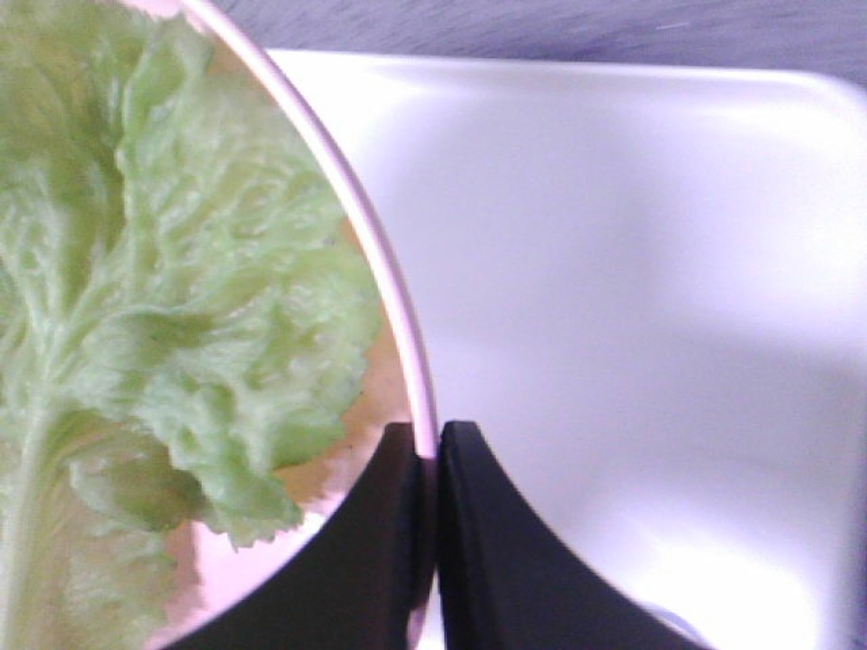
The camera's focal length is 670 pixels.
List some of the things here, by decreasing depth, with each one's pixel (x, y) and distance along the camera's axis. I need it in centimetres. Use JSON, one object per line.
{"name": "white sink", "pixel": [645, 289], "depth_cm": 21.2}
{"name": "green lettuce leaf", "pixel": [188, 317], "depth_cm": 13.3}

